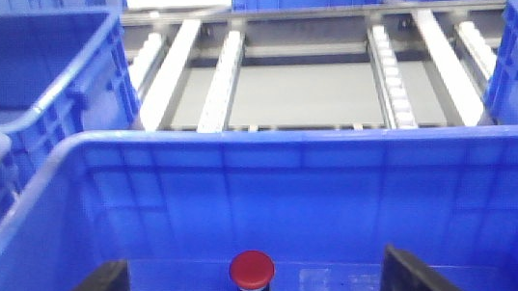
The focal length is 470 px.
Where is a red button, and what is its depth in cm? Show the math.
Location: (251, 270)
Edges: (230, 270), (274, 270)
Size in pixels = 274 - 230 = 44 px
Physical size ~ 3.7 cm
Distance = focal length * physical size / size in pixels = 470 * 3.7 / 44 = 39.5 cm
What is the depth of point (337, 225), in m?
0.45
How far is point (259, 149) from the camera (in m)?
0.40
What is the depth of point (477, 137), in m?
0.38
